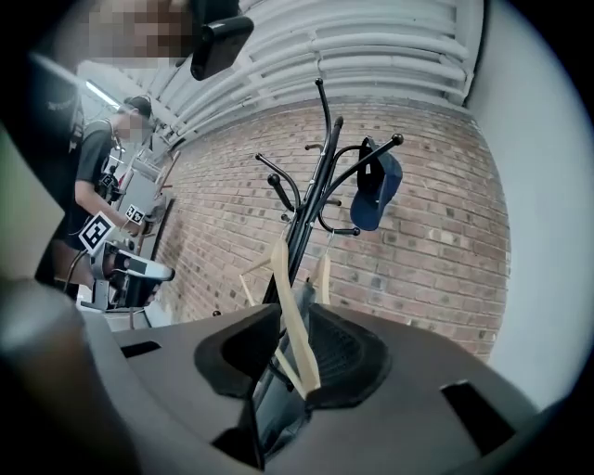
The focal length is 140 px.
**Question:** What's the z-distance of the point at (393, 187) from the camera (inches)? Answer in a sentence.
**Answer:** The camera is separated from the point at (393, 187) by 12.9 inches.

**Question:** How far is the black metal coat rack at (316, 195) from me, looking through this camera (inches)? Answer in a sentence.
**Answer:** The distance from the camera to the black metal coat rack at (316, 195) is 12.6 inches.

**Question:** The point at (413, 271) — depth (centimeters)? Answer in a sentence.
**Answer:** Measured from the camera, the point at (413, 271) is 42.7 centimeters away.

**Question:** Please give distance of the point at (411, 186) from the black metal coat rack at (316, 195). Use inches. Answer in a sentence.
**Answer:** The actual distance between the point at (411, 186) and the black metal coat rack at (316, 195) is close to 20.0 inches.

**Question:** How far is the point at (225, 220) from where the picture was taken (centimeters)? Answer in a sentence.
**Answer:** Along the camera's viewing axis, the point at (225, 220) is 84.8 centimeters out.

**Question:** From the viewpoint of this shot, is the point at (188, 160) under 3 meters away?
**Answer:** Yes.

